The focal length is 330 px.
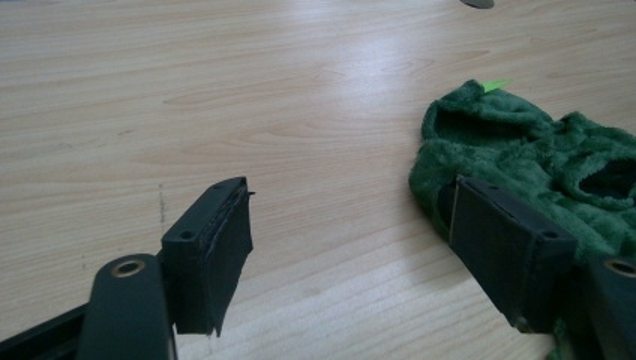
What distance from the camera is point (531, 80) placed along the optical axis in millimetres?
322

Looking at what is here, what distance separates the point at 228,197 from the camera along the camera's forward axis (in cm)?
8.6

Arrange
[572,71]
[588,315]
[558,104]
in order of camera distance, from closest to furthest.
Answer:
[588,315] → [558,104] → [572,71]

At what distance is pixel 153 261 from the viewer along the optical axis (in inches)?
2.65

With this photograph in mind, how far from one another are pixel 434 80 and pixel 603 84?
18.2 centimetres

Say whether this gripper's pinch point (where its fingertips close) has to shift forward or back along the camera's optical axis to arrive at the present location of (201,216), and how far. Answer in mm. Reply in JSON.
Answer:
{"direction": "back", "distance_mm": 38}

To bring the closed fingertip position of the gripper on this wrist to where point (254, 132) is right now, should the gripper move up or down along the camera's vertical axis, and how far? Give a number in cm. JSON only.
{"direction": "up", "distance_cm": 4.4}

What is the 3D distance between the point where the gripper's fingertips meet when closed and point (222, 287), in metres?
0.052

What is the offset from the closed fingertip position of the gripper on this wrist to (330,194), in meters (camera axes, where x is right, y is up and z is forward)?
(-0.001, -0.002, 0.108)

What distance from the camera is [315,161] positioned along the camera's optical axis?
23.7 cm

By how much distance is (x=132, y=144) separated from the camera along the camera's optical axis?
230 millimetres

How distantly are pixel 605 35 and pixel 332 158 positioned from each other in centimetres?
39.9

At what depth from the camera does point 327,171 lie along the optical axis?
0.232 m

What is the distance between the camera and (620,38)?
0.389m

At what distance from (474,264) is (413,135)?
7.24 inches

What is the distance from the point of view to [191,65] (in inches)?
11.30

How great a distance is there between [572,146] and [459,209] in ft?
0.642

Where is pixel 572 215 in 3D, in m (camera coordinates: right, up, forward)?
(0.148, -0.020, 0.189)

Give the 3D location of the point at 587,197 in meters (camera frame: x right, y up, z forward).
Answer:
(0.169, -0.011, 0.203)

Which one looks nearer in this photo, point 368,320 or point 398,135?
point 368,320

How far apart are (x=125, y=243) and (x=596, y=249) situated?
269 mm

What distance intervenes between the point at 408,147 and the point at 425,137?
0.048ft

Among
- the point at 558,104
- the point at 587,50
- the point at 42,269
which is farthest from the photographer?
the point at 587,50

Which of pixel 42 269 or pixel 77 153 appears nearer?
pixel 42 269

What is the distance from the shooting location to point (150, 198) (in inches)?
8.14

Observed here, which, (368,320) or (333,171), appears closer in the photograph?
(368,320)

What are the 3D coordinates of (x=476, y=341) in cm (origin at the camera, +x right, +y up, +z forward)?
(8.5, -8.7, 17.5)
